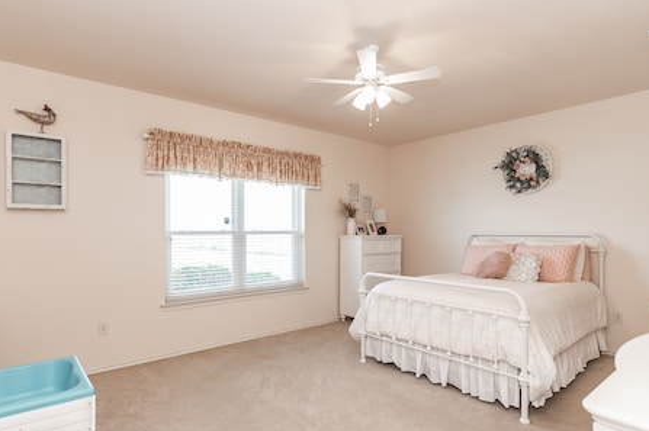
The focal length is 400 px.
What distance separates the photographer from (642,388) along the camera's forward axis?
35.1 inches

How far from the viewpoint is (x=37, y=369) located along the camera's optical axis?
5.09 feet

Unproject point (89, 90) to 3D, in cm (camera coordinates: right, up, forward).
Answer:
(-197, 104, 351)

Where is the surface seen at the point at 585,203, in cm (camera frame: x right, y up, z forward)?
(263, 11, 384)

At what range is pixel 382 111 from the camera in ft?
13.8

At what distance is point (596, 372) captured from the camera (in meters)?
3.15

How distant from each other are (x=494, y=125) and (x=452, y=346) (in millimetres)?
2870

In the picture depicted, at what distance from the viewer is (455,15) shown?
231 centimetres

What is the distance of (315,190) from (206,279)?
5.50 ft

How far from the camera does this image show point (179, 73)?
3.28 m

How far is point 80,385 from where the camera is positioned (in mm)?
1365

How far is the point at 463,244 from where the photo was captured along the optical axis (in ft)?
15.8

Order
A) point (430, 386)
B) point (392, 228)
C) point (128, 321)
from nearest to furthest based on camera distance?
point (430, 386) < point (128, 321) < point (392, 228)

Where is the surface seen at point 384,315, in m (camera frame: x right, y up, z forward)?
(0.52, -0.86, 3.32)

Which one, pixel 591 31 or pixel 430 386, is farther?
pixel 430 386

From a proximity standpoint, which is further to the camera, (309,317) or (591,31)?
(309,317)

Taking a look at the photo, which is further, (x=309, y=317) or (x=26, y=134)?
(x=309, y=317)

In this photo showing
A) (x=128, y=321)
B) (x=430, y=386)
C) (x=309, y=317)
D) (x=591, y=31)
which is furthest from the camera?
(x=309, y=317)

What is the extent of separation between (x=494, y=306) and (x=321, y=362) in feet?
5.44

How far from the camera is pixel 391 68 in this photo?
9.95 ft

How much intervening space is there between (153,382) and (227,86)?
2538mm

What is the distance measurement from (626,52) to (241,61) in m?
2.76

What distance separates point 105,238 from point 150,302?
2.30 ft
